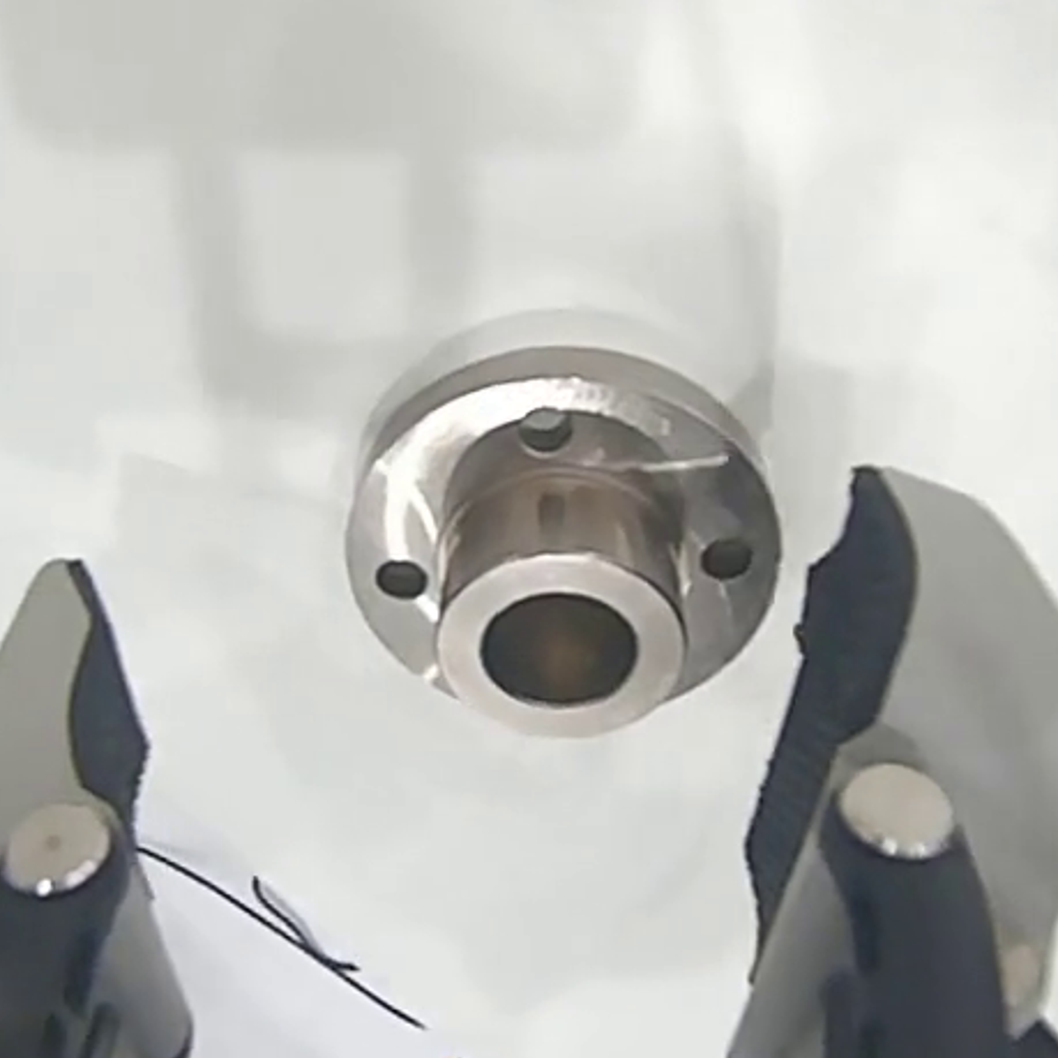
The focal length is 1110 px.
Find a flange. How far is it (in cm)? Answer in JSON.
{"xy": [565, 563], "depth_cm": 12.4}
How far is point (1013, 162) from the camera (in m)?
0.114
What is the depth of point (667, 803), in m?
0.179
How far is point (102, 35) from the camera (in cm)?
11.4
